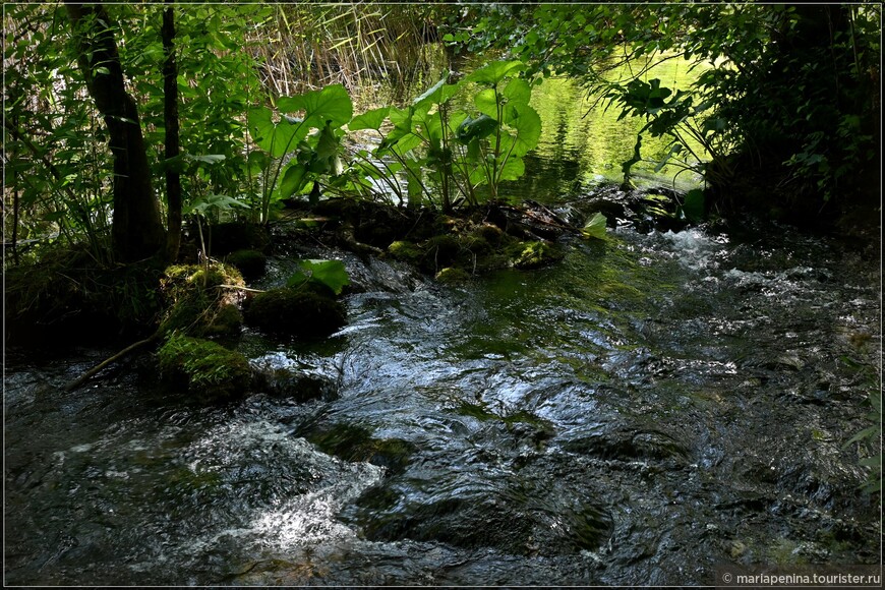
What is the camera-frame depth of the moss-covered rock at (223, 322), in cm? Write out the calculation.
Edge pixels: (205, 327), (241, 327)
Actual size parallel to the image plane ≈ 22.2 cm
Size in pixels = 241 - 205 = 36 px
Focal length ≈ 680 px
Depth = focal length × actual size / size in pixels = 680 × 22.2 / 36 = 419.3 cm
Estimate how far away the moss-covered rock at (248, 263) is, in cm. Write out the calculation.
Edge pixels: (224, 261), (266, 261)
Actual size parallel to the image plane ≈ 29.9 cm
Size in pixels = 266 - 224 = 42 px
Depth = focal length × actual size / size in pixels = 680 × 29.9 / 42 = 484.1 cm
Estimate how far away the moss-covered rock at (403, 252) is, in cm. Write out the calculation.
Edge pixels: (387, 247), (424, 255)
Actual size parallel to the image plane ≈ 30.7 cm
Size in pixels = √((424 - 387)² + (255 - 247)²) = 38 px
Depth = focal length × actual size / size in pixels = 680 × 30.7 / 38 = 549.4 cm
